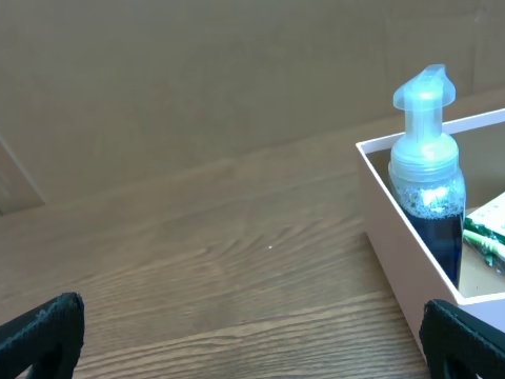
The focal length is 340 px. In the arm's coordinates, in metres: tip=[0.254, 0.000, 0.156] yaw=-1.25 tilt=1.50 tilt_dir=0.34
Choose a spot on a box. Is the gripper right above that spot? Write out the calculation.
Box: at (398, 253)
Spot straight below the gripper: below the image
Offset right in the image ≈ 0.078 m
Offset up in the image ≈ 0.121 m
Image right, in the arm's axes = (cos(yaw), sin(yaw)) = (cos(-1.25), sin(-1.25)) = (0.315, -0.949)
Image up, in the arm's axes = (-sin(yaw), cos(yaw)) = (0.949, 0.315)
Move = offset right · image right + offset up · image up = 0.078 · (0.315, -0.949) + 0.121 · (0.949, 0.315) = (0.139, -0.036) m
Goal = tip + move = (0.254, 0.000) + (0.139, -0.036) = (0.393, -0.036) m
Length of the move = √(0.139² + (-0.036)²) = 0.144 m
Lined up (within 0.02 m)? 0.144 ≥ 0.02, so no
